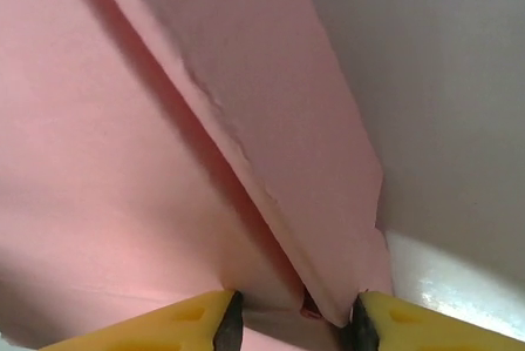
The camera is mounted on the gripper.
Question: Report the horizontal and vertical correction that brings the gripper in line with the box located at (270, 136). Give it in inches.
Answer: left by 0.2 in / up by 1.6 in

